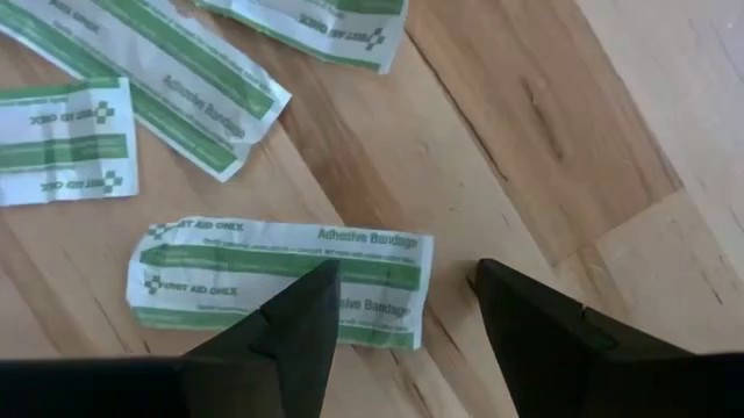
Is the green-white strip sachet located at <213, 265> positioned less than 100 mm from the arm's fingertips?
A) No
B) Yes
B) Yes
